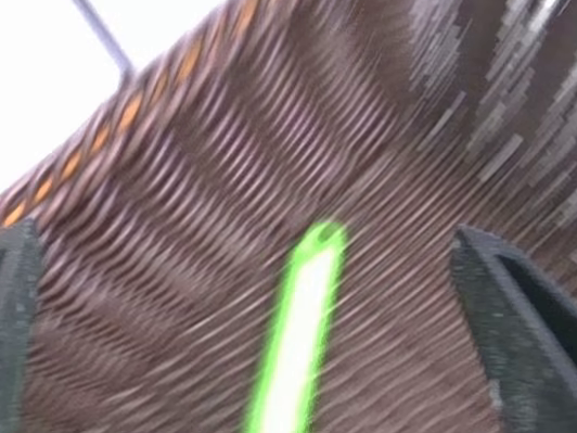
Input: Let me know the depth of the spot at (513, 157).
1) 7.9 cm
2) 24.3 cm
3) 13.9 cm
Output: 2
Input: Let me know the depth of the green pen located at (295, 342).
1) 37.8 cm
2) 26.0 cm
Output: 2
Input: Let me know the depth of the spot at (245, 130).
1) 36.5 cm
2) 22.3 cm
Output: 2
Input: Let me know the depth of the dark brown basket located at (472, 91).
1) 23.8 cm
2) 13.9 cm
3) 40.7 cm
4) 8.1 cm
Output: 1
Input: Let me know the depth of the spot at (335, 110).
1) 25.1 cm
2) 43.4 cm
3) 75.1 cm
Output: 1
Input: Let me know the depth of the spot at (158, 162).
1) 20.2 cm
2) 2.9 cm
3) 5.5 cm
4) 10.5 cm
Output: 1
